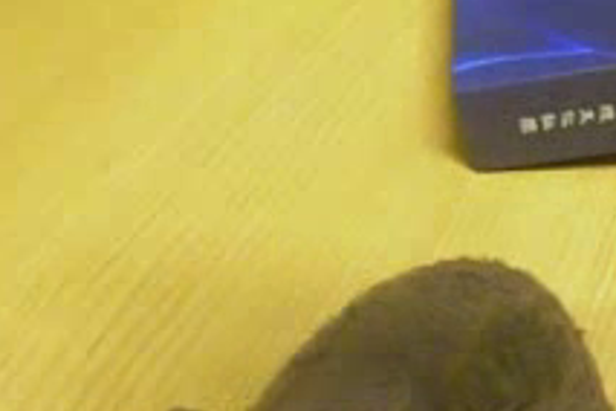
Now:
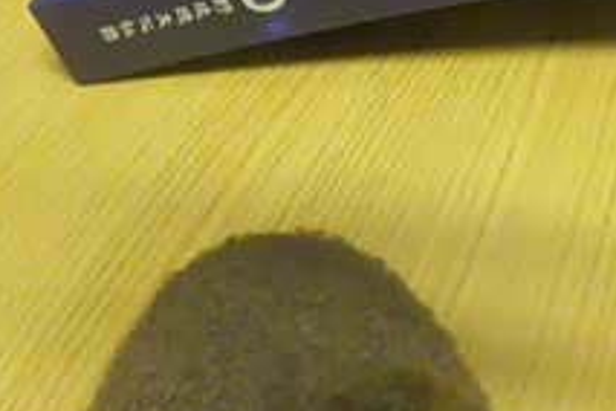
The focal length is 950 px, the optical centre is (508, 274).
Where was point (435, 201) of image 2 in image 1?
out of view
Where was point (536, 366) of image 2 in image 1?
out of view
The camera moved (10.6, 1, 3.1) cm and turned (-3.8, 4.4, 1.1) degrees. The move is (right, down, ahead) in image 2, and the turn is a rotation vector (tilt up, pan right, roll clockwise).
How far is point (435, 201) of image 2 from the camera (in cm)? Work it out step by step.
Same point in image 1: out of view, so can't triangulate
Estimated depth: about 26.7 cm
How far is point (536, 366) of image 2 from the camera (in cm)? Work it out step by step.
Same point in image 1: out of view, so can't triangulate
Estimated depth: about 23.4 cm
